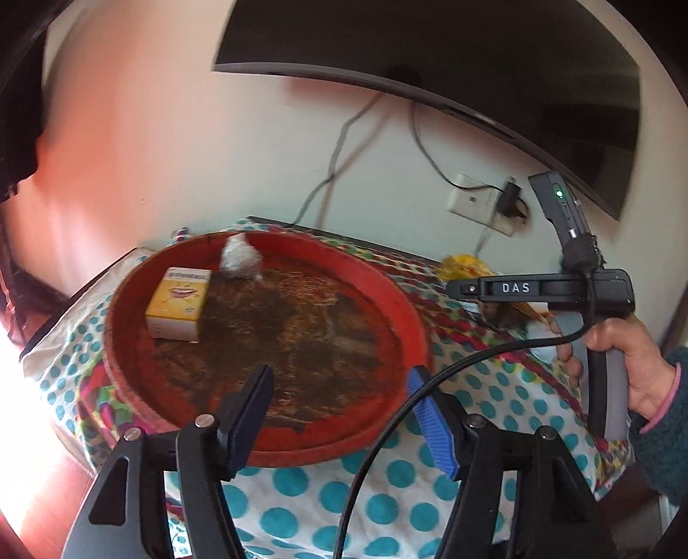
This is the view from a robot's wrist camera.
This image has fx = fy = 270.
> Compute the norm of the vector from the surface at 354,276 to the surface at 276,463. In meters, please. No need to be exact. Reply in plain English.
Around 0.28 m, point to point.
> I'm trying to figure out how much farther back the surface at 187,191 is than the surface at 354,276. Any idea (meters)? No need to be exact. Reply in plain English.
The surface at 187,191 sits 0.15 m further back.
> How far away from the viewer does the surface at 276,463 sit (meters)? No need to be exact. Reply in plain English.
Estimated at 0.13 m.
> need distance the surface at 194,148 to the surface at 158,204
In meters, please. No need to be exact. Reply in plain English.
Around 0.19 m.
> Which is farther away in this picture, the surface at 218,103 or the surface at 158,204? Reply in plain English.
The surface at 158,204 is the farther one.
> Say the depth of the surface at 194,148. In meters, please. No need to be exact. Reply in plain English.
It's about 0.47 m away.
